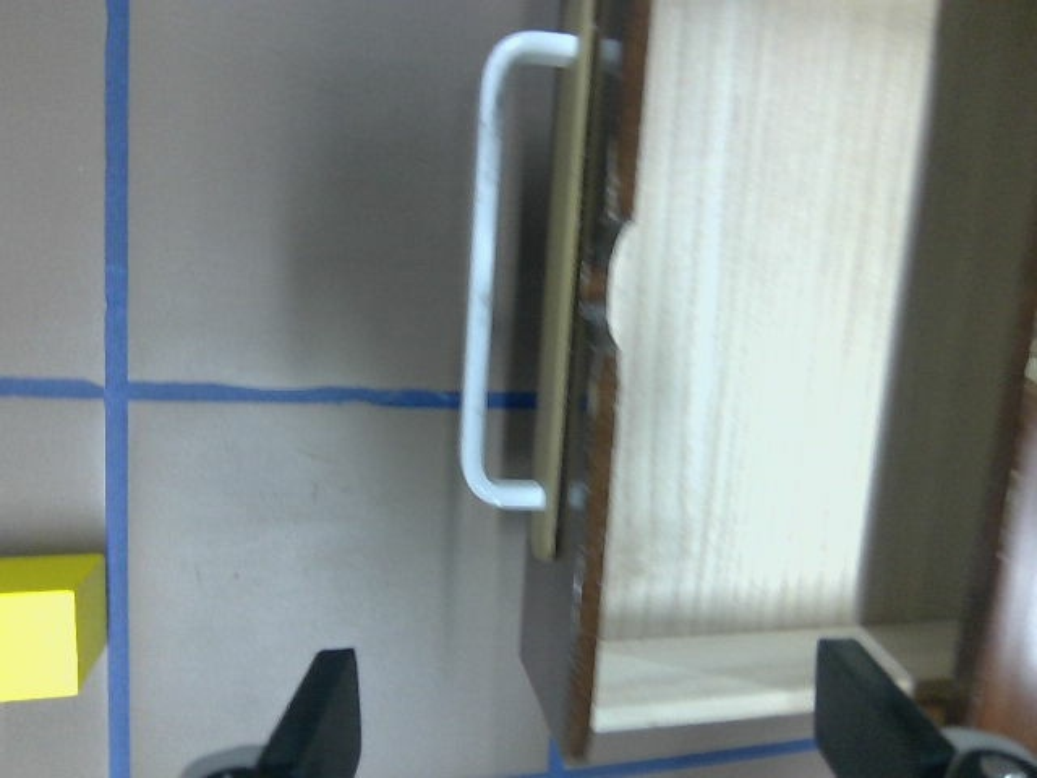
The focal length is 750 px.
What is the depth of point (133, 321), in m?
0.367
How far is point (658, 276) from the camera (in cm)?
30.8
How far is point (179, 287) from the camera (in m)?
0.370
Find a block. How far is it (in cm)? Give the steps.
Location: (52, 595)
Edges: (53, 556), (53, 697)
Apparent size = 697 − 556 = 141 px
Real size ≈ 6.6 cm
Distance from the camera = focal length × real size / apparent size = 750 × 6.6 / 141 = 35.1 cm
